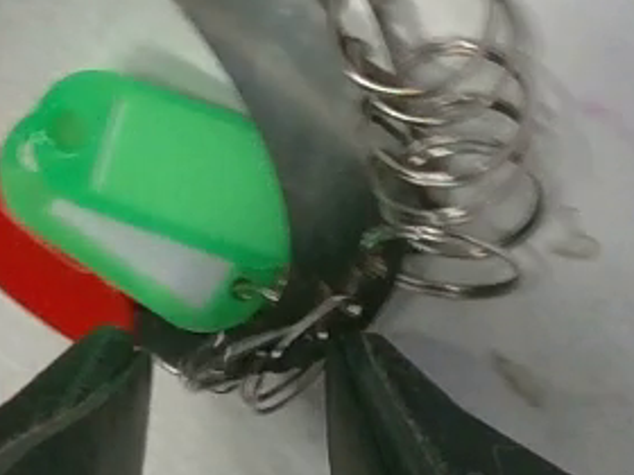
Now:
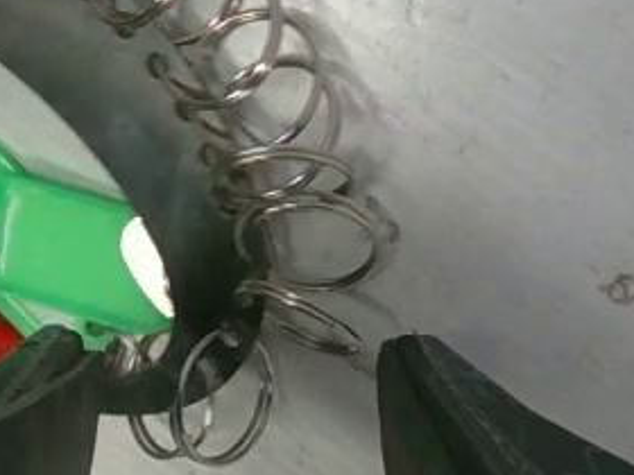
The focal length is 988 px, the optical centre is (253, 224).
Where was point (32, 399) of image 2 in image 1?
on the gripper
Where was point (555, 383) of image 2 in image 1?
out of view
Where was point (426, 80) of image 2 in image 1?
out of view
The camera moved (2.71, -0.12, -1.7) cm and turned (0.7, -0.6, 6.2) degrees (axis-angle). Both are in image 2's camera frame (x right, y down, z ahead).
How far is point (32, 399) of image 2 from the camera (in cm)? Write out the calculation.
In image 1: it moves with the camera, so can't triangulate
Depth ≈ 10.6 cm
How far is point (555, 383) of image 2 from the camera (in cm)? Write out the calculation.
In image 1: out of view, so can't triangulate
Depth ≈ 15.3 cm
